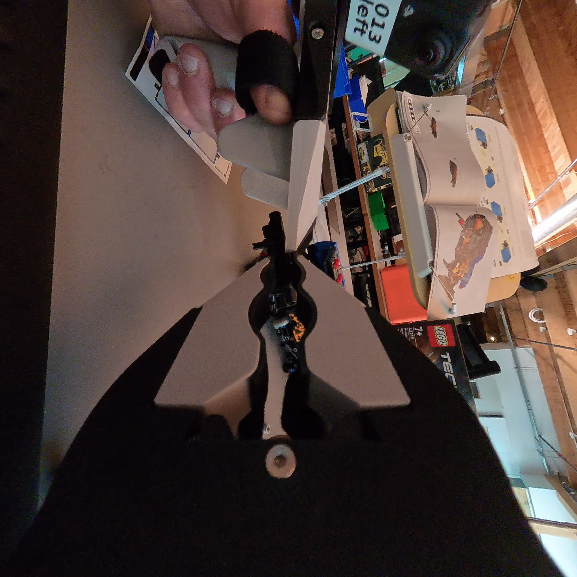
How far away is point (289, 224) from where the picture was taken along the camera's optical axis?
13.4 centimetres

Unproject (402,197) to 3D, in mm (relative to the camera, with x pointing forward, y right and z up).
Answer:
(387, 171, 137)

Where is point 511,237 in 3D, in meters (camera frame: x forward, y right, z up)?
(0.459, 0.391, 0.091)

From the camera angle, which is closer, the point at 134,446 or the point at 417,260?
the point at 134,446

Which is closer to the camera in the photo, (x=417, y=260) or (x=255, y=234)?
(x=255, y=234)

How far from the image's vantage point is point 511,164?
48.4 centimetres

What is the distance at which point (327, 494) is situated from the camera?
1.82 inches

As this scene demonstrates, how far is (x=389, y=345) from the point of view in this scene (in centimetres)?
8.0

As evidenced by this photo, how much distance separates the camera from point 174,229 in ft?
0.613

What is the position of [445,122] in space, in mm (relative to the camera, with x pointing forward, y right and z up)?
(413, 251, 268)

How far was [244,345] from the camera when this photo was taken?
0.259ft

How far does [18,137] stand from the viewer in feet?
0.324

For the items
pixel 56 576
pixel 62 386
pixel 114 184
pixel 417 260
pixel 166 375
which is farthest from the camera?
pixel 417 260

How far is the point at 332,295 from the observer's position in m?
0.101

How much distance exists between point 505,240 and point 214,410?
0.561 meters

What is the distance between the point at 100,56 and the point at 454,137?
47.0cm

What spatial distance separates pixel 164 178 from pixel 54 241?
0.318ft

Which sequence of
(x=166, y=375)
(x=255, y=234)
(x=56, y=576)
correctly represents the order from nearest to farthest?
(x=56, y=576)
(x=166, y=375)
(x=255, y=234)

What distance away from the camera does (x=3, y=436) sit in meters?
0.086

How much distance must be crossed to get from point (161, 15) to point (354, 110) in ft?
7.919

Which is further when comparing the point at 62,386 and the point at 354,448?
the point at 62,386

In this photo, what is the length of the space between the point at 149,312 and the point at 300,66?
6.19 inches

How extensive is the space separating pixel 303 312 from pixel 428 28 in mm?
184
